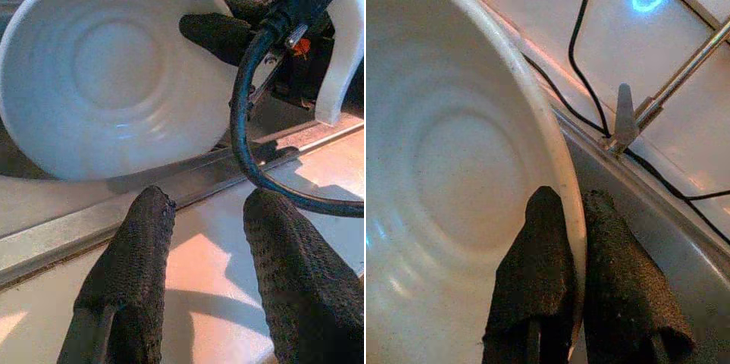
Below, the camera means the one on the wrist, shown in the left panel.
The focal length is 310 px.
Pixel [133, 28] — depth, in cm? 18.7 cm.
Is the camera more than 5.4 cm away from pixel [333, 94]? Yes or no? Yes.
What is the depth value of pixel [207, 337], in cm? 11.1 cm.
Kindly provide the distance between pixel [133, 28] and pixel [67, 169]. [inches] 4.0 in.
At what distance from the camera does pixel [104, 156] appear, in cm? 22.5 cm.
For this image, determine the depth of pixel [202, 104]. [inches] 8.7 in.
